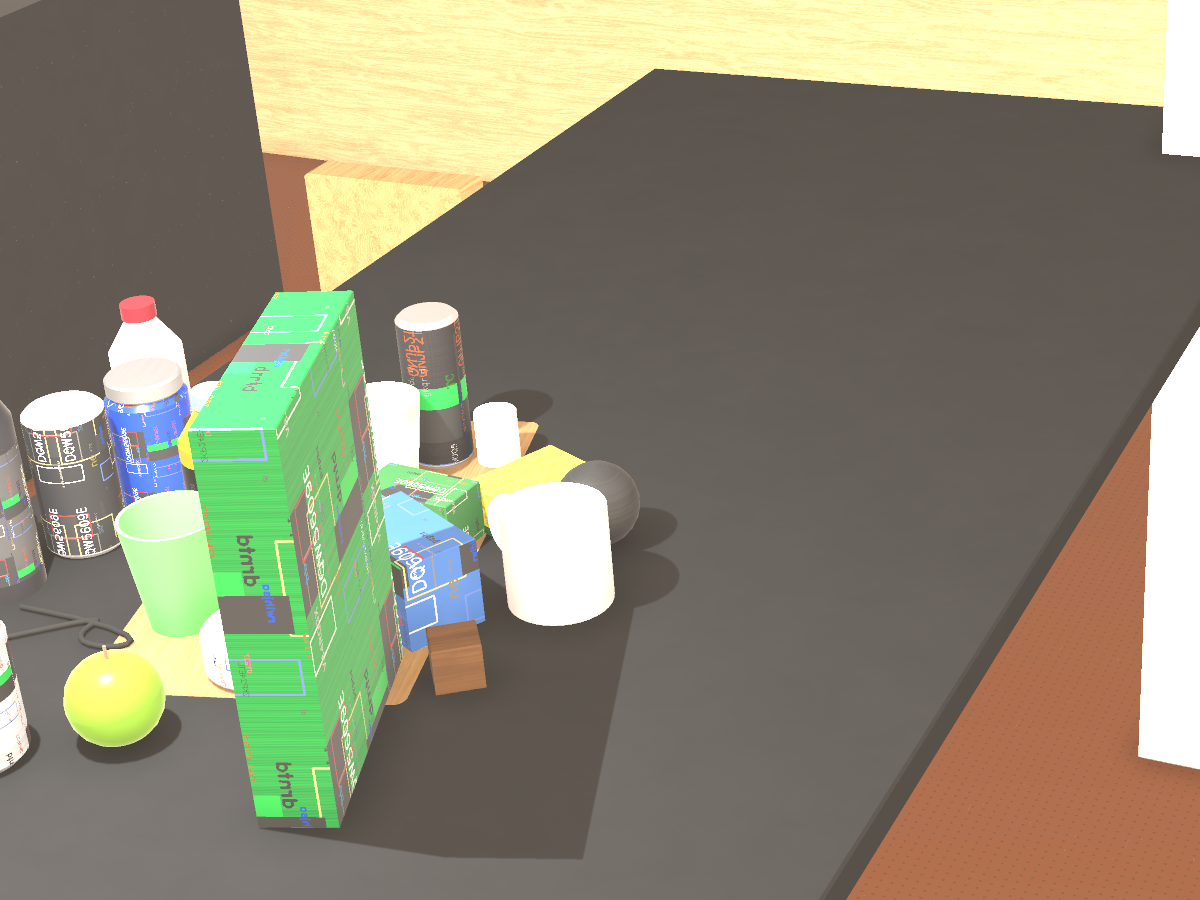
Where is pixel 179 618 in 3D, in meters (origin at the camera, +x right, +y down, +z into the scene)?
(-0.313, 0.125, 1.638)

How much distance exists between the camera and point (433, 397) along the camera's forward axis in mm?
1829

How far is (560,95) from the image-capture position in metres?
4.68

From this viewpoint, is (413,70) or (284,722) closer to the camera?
(284,722)

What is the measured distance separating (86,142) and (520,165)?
142.4 centimetres

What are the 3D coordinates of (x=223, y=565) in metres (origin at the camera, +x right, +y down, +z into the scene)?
(-0.228, 0.070, 1.336)

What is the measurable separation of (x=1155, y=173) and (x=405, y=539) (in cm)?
110.9

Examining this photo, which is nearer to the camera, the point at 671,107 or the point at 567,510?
the point at 567,510

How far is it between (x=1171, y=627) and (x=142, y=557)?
1.48 meters

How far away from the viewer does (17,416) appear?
12.015 ft

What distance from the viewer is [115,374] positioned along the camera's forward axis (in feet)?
5.87

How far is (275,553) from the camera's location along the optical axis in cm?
132.7

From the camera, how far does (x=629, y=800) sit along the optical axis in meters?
1.42

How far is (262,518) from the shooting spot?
4.322 feet

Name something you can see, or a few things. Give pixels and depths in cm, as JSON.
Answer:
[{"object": "mug", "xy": [554, 561], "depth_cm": 159.7}, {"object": "block", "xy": [456, 657], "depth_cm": 153.8}]

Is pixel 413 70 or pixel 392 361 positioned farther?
pixel 413 70

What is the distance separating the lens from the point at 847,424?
1879 mm

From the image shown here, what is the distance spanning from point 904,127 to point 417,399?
96.4 cm
